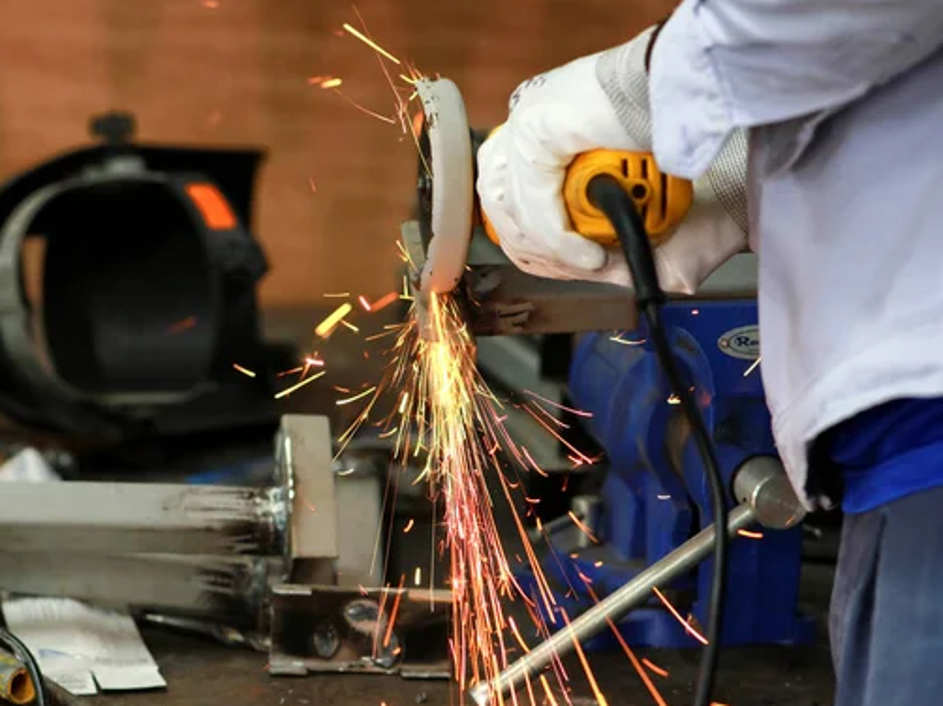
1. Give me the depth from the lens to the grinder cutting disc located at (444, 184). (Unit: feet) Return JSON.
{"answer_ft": 4.2}
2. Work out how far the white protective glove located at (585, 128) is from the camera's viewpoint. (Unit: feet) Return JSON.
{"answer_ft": 4.0}
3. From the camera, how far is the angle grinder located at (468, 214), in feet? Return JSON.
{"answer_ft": 4.2}
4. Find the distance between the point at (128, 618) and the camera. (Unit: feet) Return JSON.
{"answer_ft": 5.1}
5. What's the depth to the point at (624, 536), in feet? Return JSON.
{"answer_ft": 5.2}
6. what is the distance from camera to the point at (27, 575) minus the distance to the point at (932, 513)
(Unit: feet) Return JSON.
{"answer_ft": 1.1}
